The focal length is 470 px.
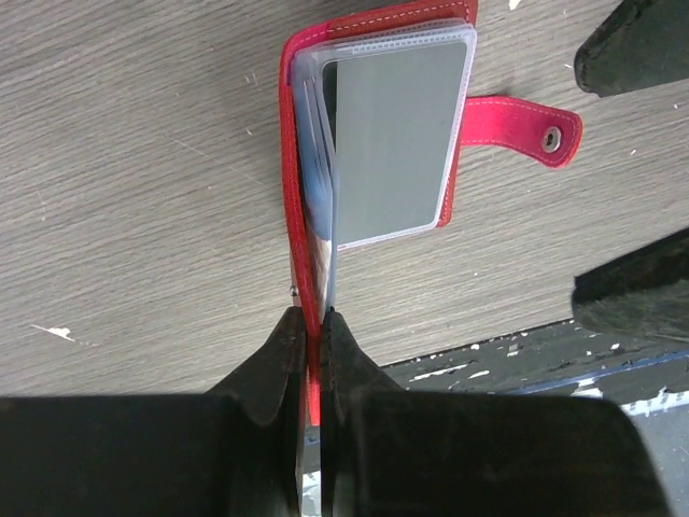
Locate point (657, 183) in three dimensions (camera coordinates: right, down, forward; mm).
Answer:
(153, -37, 235)

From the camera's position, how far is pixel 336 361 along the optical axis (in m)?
0.10

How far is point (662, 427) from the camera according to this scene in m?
0.38

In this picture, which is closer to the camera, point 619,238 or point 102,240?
point 102,240

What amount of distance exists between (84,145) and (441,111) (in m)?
0.15

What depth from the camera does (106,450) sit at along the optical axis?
0.03 m

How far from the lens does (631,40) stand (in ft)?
0.36

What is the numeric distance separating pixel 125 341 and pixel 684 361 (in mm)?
364

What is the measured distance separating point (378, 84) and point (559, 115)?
0.08 metres

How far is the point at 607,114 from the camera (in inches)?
8.22

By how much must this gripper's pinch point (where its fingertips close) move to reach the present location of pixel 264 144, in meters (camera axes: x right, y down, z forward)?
(-0.024, -0.068, 0.052)

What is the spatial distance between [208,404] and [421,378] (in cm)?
29.6

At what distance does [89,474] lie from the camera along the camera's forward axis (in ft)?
0.10

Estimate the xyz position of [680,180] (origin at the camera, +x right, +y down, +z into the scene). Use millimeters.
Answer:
(164, -38, 235)

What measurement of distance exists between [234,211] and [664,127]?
0.20 m

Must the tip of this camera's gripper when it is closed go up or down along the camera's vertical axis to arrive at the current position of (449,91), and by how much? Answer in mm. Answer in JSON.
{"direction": "up", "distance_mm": 80}

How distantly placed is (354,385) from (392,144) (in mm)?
119

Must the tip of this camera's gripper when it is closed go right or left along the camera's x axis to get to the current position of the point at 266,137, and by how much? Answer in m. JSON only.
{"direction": "left", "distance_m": 0.023}

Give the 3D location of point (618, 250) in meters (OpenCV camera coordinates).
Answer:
(0.149, -0.004, 0.260)

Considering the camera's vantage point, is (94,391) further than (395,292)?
Yes

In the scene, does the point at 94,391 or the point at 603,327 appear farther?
the point at 94,391

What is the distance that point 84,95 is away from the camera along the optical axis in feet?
0.59

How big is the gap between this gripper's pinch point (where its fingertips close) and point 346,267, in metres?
0.10

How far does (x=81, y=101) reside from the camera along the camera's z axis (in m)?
0.18

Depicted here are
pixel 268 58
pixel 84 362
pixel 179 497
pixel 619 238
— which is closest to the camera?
pixel 179 497

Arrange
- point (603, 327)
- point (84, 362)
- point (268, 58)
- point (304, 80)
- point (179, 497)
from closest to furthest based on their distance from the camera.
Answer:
point (179, 497)
point (603, 327)
point (304, 80)
point (268, 58)
point (84, 362)

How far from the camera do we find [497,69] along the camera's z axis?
0.19 m
